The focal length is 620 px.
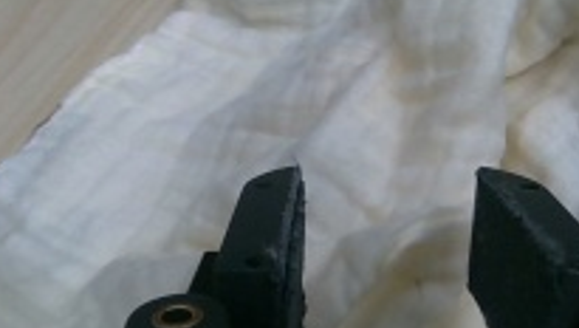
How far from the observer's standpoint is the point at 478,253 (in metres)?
0.095

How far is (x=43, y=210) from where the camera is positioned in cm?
17.9

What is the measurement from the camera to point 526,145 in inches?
4.94

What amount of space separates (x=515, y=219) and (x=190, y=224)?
108 millimetres

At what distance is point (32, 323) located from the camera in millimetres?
157

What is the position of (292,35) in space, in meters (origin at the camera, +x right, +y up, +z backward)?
(0.001, 0.044, -0.215)

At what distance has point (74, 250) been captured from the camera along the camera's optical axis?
0.171 meters

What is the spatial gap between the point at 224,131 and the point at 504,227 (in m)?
0.119

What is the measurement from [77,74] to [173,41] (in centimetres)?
3.4

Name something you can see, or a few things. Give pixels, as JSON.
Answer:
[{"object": "crumpled white cloth", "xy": [374, 83]}]

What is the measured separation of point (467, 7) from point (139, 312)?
10.7cm

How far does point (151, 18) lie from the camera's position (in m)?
0.226

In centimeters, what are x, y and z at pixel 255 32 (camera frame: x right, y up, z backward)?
(-1.1, 4.6, -22.0)

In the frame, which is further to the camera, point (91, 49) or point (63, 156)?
point (91, 49)

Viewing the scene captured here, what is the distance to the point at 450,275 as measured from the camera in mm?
109

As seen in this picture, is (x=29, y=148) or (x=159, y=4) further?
(x=159, y=4)

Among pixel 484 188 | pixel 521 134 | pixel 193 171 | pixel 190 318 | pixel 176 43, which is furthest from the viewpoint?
pixel 176 43

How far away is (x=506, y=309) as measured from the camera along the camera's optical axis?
0.083m
